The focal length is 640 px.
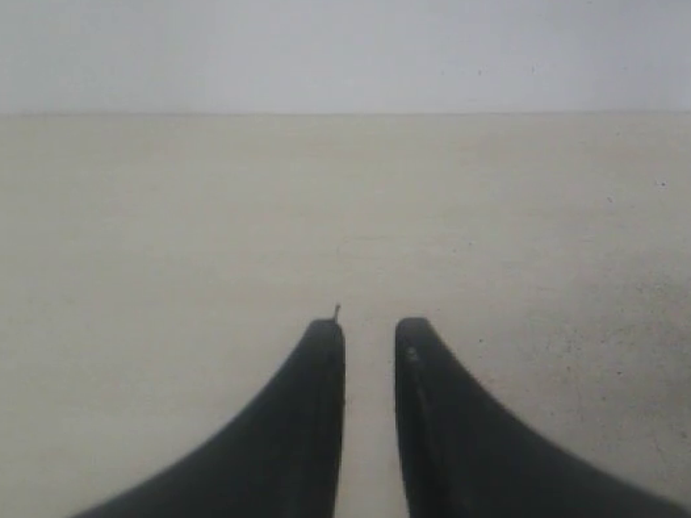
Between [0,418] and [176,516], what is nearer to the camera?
[176,516]

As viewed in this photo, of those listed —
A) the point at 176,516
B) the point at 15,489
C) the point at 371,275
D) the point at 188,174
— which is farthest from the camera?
the point at 188,174

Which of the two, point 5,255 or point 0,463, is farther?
point 5,255

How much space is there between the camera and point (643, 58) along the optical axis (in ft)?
1.89

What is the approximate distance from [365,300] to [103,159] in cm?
27.3

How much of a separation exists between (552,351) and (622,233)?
0.13 meters

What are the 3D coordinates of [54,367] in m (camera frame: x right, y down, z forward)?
(-0.150, 0.056, 0.349)

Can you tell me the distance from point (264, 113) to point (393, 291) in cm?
28.5

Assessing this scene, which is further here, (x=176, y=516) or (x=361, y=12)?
(x=361, y=12)

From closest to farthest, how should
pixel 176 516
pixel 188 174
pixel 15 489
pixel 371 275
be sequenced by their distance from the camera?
pixel 176 516
pixel 15 489
pixel 371 275
pixel 188 174

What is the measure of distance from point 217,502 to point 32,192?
47.8 centimetres

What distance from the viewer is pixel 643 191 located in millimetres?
477

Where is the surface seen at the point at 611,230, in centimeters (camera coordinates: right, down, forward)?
(18.1, -1.9, 43.4)

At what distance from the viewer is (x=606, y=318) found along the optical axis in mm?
364

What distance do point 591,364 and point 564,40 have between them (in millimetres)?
348

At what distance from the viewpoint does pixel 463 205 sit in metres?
0.46

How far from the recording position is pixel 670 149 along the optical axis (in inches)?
20.98

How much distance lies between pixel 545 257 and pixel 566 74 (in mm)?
257

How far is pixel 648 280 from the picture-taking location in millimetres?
392

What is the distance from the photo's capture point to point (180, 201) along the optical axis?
47.7 cm

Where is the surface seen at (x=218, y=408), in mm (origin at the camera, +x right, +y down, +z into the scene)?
(-61, 72, 324)

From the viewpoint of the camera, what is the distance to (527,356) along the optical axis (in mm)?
342

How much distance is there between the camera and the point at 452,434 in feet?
0.26
